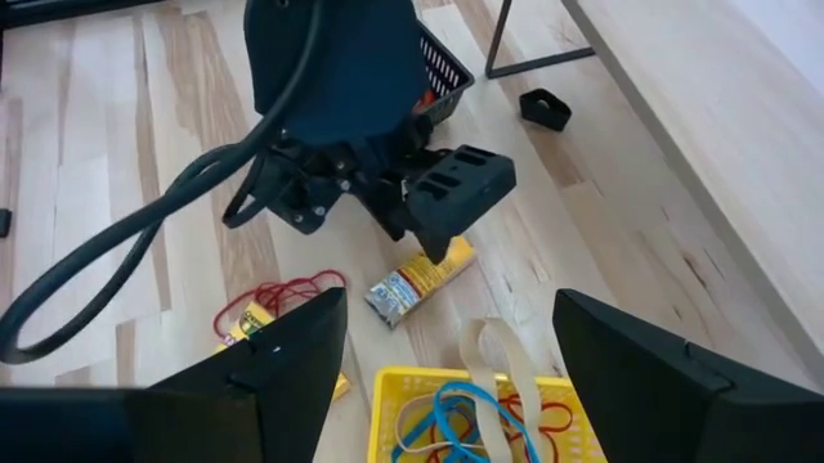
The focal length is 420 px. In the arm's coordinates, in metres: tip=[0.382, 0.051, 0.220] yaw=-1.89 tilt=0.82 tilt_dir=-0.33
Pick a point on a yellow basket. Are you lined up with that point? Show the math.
Yellow basket: pixel (404, 383)
Going straight down, the gripper lands at: (424, 385)
Error right in the picture ≈ -0.014 m
Error up in the picture ≈ 0.002 m
Picture right, in the arm's axes = (cos(yaw), sin(yaw)) = (cos(-1.89), sin(-1.89)) = (-0.314, -0.949)
Picture up, in the arm's axes = (-sin(yaw), cos(yaw)) = (0.949, -0.314)
Move = error right × picture right + error up × picture up = -0.014 × (-0.314, -0.949) + 0.002 × (0.949, -0.314) = (0.006, 0.013) m
Goal = tip + move = (0.382, 0.051) + (0.006, 0.013) = (0.388, 0.064) m
Length of the move = √(0.006² + 0.013²) = 0.014 m
Lined up (within 0.02 m)? 0.014 < 0.02, so yes
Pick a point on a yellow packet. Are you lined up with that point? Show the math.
Yellow packet: pixel (419, 277)
Going straight down, the gripper lands at: (424, 385)
Error right in the picture ≈ -0.004 m
Error up in the picture ≈ 0.084 m
Picture right, in the arm's axes = (cos(yaw), sin(yaw)) = (cos(-1.89), sin(-1.89)) = (-0.314, -0.949)
Picture up, in the arm's axes = (-sin(yaw), cos(yaw)) = (0.949, -0.314)
Move = error right × picture right + error up × picture up = -0.004 × (-0.314, -0.949) + 0.084 × (0.949, -0.314) = (0.081, -0.023) m
Goal = tip + move = (0.382, 0.051) + (0.081, -0.023) = (0.463, 0.028) m
Length of the move = √(0.081² + (-0.023)²) = 0.084 m
Lined up (within 0.02 m)? 0.084 ≥ 0.02, so no
